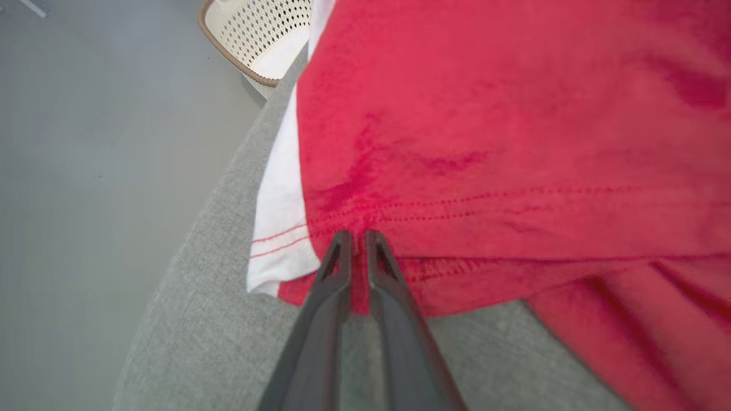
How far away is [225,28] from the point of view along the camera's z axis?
486 mm

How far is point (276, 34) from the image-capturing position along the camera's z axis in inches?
21.23

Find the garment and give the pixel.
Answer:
(485, 115)

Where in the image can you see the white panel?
(280,200)

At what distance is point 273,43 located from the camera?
543 mm

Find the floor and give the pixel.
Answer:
[86,172]
